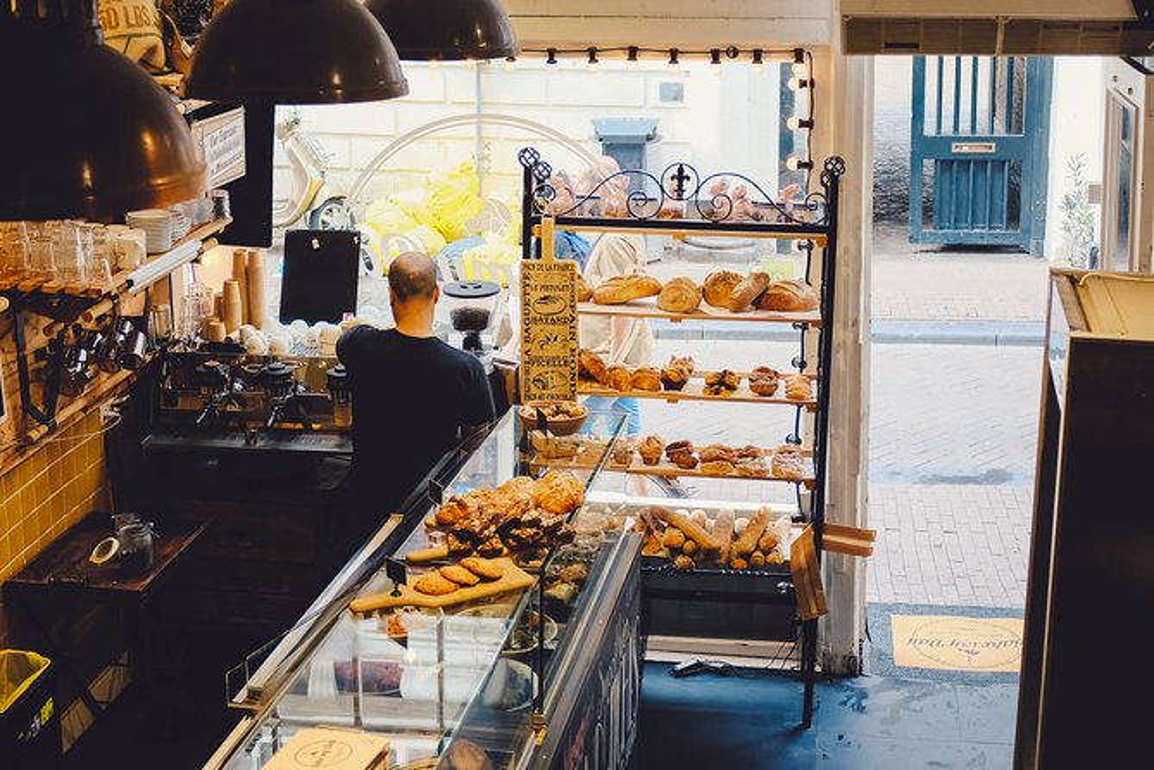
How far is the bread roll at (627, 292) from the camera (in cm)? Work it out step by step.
Edge pixels: (592, 294), (662, 285)
True span ≈ 27.6 cm
Span in pixels = √((662 - 592)² + (294 - 285)²) = 71 px
Focal length ≈ 1560 px
Depth = focal length · true span / span in pixels = 1560 · 27.6 / 71 = 606.4 cm
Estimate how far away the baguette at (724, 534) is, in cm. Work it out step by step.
Edge pixels: (726, 510), (720, 564)
True span ≈ 21.8 cm
Span in pixels = √((726 - 720)² + (564 - 510)²) = 54 px
Depth = focal length · true span / span in pixels = 1560 · 21.8 / 54 = 629.8 cm
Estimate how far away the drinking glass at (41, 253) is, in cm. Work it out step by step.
Edge pixels: (42, 225), (44, 281)
True span ≈ 18.1 cm
Span in pixels = √((44 - 42)² + (281 - 225)²) = 56 px
Depth = focal length · true span / span in pixels = 1560 · 18.1 / 56 = 504.2 cm
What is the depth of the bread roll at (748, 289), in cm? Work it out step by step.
Edge pixels: (763, 271), (732, 312)
True span ≈ 19.4 cm
Span in pixels = √((763 - 732)² + (312 - 271)²) = 51 px
Depth = focal length · true span / span in pixels = 1560 · 19.4 / 51 = 593.4 cm
